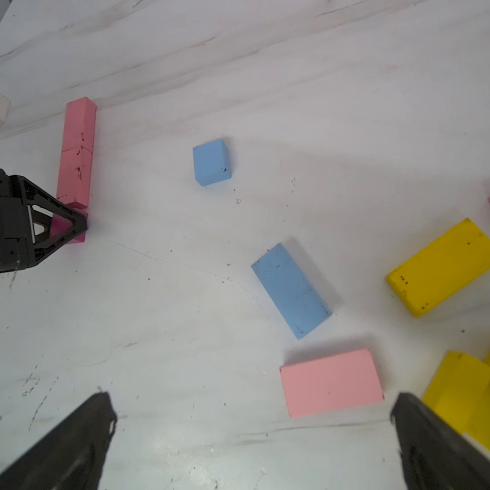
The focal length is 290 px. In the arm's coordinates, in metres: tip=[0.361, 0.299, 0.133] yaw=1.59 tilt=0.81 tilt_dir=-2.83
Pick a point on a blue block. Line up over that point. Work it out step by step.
Blue block: pixel (304, 310)
Where the gripper would land: (296, 380)
Offset right in the picture ~ 0.007 m
Offset up in the picture ~ 0.042 m
Picture right, in the arm's axes = (cos(yaw), sin(yaw)) = (cos(1.59), sin(1.59)) = (-0.019, 1.000)
Picture up, in the arm's axes = (-sin(yaw), cos(yaw)) = (-1.000, -0.019)
Move = offset right * picture right + offset up * picture up = 0.007 * (-0.019, 1.000) + 0.042 * (-1.000, -0.019) = (-0.042, 0.006) m
New position = tip + move = (0.361, 0.299) + (-0.042, 0.006) = (0.319, 0.305) m
Length of the move = sqrt((-0.042)**2 + 0.006**2) = 0.042 m
Lined up already (within 0.02 m)? 0.042 >= 0.02, so no
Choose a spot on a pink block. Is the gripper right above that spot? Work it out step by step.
Pink block: pixel (335, 382)
Where the gripper would land: (296, 380)
Offset right in the picture ~ 0.025 m
Offset up in the picture ~ 0.000 m
Picture right, in the arm's axes = (cos(yaw), sin(yaw)) = (cos(1.59), sin(1.59)) = (-0.019, 1.000)
Picture up, in the arm's axes = (-sin(yaw), cos(yaw)) = (-1.000, -0.019)
Move = offset right * picture right + offset up * picture up = 0.025 * (-0.019, 1.000) + 0.000 * (-1.000, -0.019) = (0.000, 0.025) m
New position = tip + move = (0.361, 0.299) + (0.000, 0.025) = (0.361, 0.324) m
Length of the move = sqrt(0.000**2 + 0.025**2) = 0.025 m
Lined up (within 0.02 m)? 0.025 >= 0.02, so no
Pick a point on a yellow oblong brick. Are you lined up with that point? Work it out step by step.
Yellow oblong brick: pixel (462, 254)
Where the gripper would land: (296, 380)
Offset right in the picture ~ 0.106 m
Offset up in the picture ~ 0.071 m
Picture right, in the arm's axes = (cos(yaw), sin(yaw)) = (cos(1.59), sin(1.59)) = (-0.019, 1.000)
Picture up, in the arm's axes = (-sin(yaw), cos(yaw)) = (-1.000, -0.019)
Move = offset right * picture right + offset up * picture up = 0.106 * (-0.019, 1.000) + 0.071 * (-1.000, -0.019) = (-0.073, 0.105) m
New position = tip + move = (0.361, 0.299) + (-0.073, 0.105) = (0.288, 0.404) m
Length of the move = sqrt((-0.073)**2 + 0.105**2) = 0.128 m
Lined up (within 0.02 m)? 0.128 >= 0.02, so no
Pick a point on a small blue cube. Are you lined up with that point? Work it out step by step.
Small blue cube: pixel (212, 168)
Where the gripper would land: (296, 380)
Offset right in the picture ~ -0.066 m
Offset up in the picture ~ 0.156 m
Picture right, in the arm's axes = (cos(yaw), sin(yaw)) = (cos(1.59), sin(1.59)) = (-0.019, 1.000)
Picture up, in the arm's axes = (-sin(yaw), cos(yaw)) = (-1.000, -0.019)
Move = offset right * picture right + offset up * picture up = -0.066 * (-0.019, 1.000) + 0.156 * (-1.000, -0.019) = (-0.155, -0.069) m
New position = tip + move = (0.361, 0.299) + (-0.155, -0.069) = (0.206, 0.230) m
Length of the move = sqrt((-0.155)**2 + (-0.069)**2) = 0.170 m
Lined up (within 0.02 m)? 0.170 >= 0.02, so no
